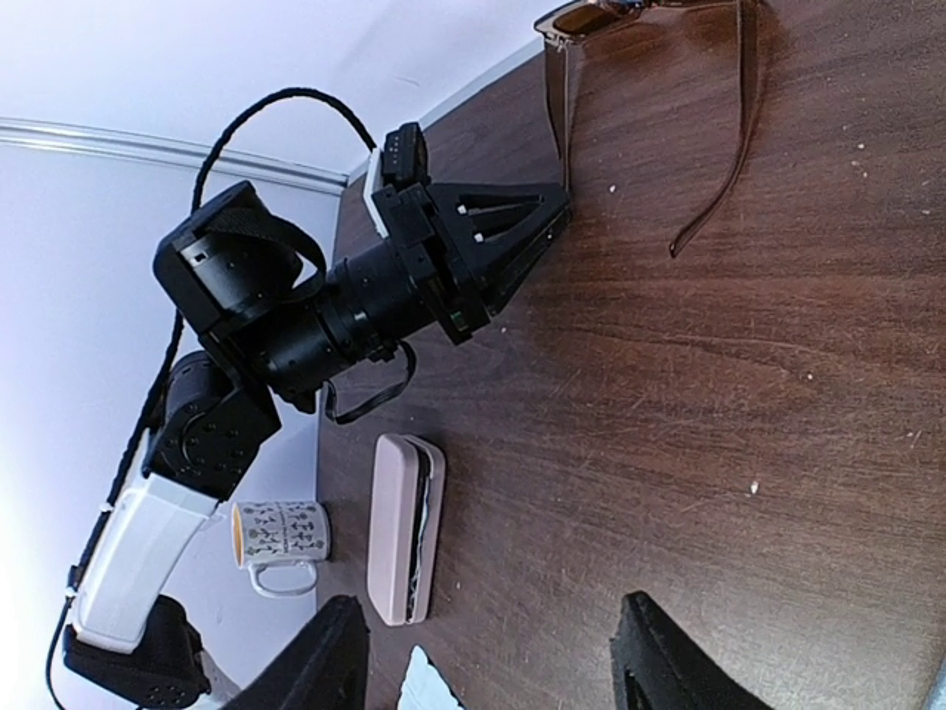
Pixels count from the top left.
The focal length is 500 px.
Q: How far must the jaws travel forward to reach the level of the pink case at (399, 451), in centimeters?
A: approximately 25.2 cm
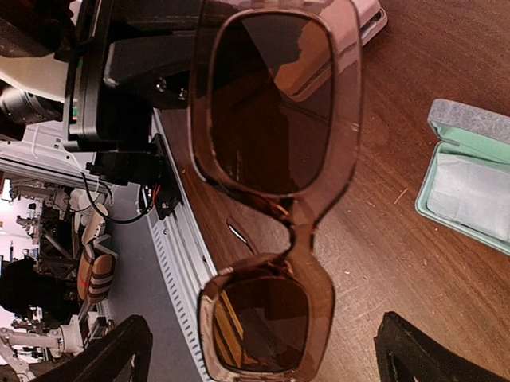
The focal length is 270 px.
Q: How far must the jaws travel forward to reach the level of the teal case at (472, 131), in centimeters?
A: approximately 6.5 cm
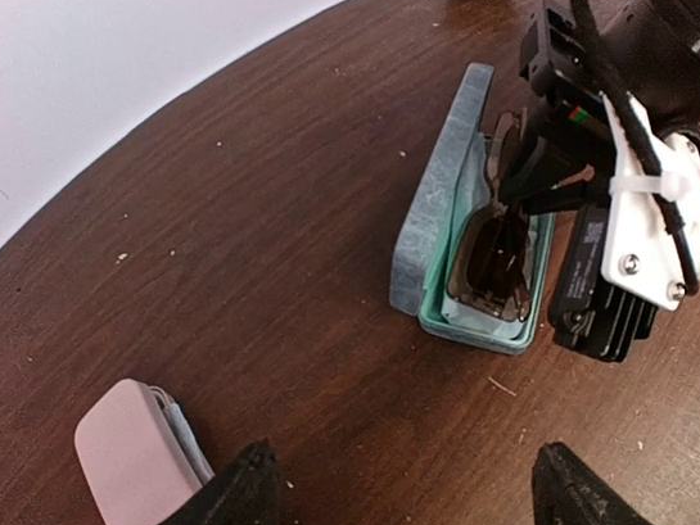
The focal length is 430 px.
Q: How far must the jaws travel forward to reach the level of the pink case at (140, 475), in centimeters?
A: approximately 4.8 cm
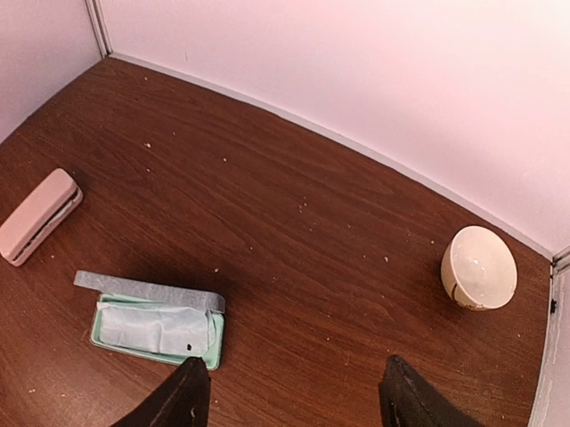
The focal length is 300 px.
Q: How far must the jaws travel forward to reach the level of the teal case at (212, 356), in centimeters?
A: approximately 14.9 cm
